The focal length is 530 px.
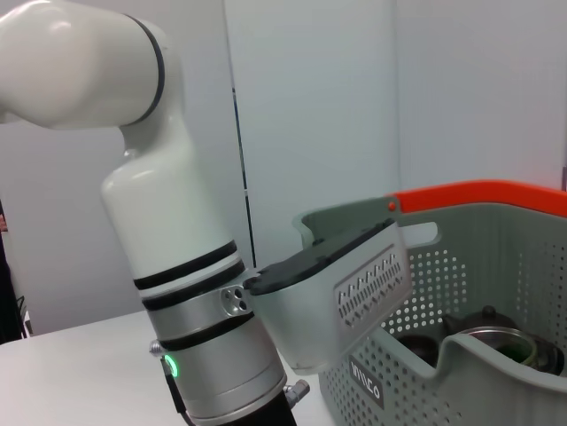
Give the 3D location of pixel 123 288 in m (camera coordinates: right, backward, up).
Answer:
(-0.280, -0.916, -0.122)

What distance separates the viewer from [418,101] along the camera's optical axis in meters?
0.836

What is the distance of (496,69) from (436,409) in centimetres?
47.4

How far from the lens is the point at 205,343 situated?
28.0 centimetres

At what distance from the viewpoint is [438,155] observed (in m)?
0.807

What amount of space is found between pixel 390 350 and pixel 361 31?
656mm

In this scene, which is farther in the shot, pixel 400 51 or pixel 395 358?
pixel 400 51

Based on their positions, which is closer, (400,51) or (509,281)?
(509,281)

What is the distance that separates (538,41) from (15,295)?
1.180 meters

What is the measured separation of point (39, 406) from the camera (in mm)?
608

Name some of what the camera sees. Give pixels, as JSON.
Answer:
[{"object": "teacup", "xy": [418, 347]}]

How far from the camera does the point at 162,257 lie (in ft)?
0.928

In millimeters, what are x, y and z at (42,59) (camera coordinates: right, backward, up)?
(-110, -244, 71)

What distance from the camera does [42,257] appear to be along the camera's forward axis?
0.865 m

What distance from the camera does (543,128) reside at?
1.967ft

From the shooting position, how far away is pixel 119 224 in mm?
289

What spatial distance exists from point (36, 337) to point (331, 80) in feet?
1.974
